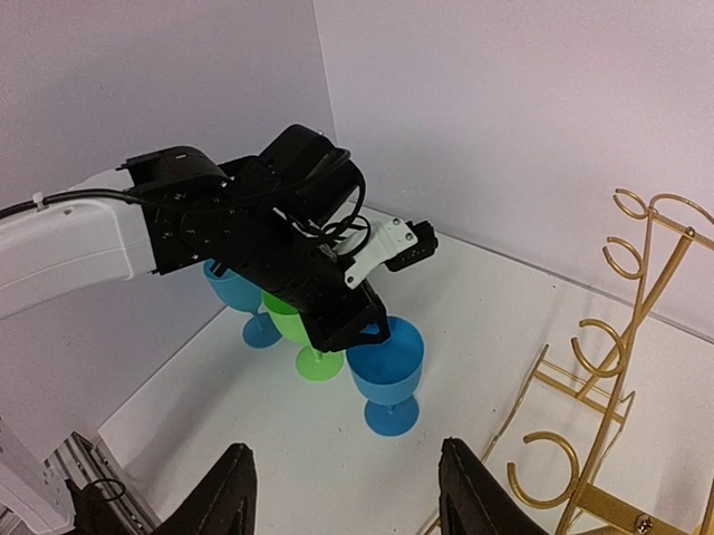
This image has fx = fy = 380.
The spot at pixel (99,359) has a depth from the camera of 50 cm.
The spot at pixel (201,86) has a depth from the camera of 49 cm.
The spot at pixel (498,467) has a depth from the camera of 42 cm.
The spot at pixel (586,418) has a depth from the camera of 44 cm.
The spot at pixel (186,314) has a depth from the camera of 62 cm.
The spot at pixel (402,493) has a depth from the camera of 42 cm.
